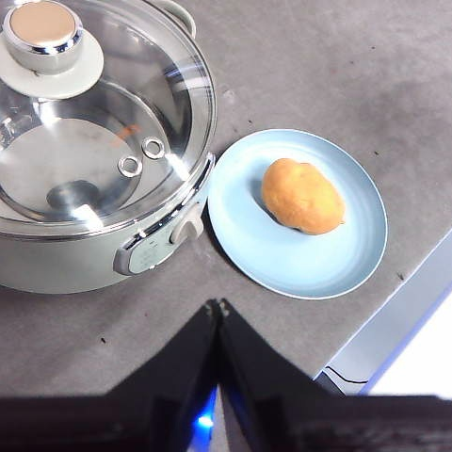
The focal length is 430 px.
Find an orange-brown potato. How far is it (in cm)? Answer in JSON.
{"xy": [302, 195], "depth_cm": 42.4}
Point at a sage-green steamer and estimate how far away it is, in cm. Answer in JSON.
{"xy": [50, 268], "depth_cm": 30.8}
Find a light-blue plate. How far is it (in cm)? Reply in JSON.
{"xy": [304, 264], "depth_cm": 44.1}
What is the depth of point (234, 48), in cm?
55.8
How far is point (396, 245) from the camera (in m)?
0.48
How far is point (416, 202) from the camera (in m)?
0.51
